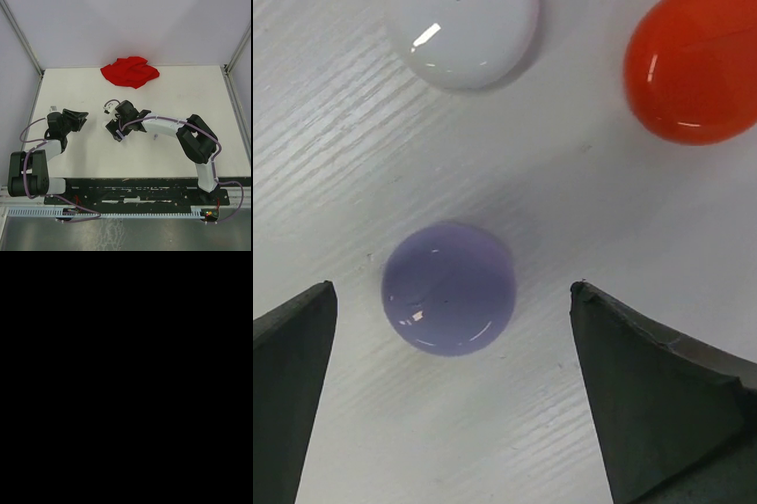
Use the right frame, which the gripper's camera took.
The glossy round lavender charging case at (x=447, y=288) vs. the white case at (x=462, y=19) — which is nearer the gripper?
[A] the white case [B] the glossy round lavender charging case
B
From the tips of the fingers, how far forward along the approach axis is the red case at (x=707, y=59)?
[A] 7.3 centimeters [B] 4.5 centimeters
B
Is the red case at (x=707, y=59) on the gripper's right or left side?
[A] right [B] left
A
